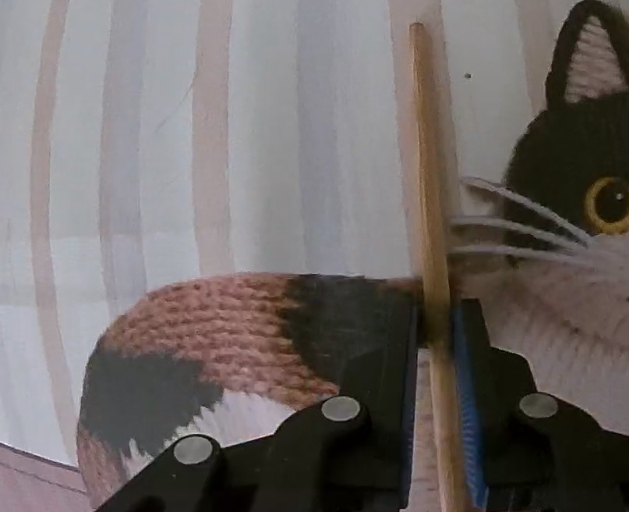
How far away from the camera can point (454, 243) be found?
0.405 feet

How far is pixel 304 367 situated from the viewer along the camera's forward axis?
0.442 feet

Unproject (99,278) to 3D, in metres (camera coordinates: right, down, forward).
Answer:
(-0.074, 0.009, 0.152)

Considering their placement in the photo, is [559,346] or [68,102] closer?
[559,346]

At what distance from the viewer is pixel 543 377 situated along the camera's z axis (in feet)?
0.390

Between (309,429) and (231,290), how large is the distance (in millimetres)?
72

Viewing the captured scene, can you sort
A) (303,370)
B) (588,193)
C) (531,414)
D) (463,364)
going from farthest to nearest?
(303,370) > (588,193) > (463,364) > (531,414)

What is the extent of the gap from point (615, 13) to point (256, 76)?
0.366ft

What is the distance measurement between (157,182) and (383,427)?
10.5 cm

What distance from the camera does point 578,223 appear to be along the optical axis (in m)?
0.115

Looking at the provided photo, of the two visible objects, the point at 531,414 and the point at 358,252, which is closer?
the point at 531,414

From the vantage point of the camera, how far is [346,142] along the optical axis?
0.129 metres

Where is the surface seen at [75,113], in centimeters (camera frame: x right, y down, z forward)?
(-8.9, -4.7, 15.3)

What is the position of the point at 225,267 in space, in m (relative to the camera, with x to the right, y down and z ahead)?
(-0.026, 0.004, 0.139)

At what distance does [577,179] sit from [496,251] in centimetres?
3.0

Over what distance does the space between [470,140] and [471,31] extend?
33 mm

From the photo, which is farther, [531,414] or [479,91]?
[479,91]

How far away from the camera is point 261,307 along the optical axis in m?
0.137

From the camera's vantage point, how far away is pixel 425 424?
0.127 m

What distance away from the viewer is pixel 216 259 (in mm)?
140

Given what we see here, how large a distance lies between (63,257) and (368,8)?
13.2 centimetres

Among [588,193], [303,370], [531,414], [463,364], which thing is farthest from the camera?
[303,370]

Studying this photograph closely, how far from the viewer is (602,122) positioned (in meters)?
0.112
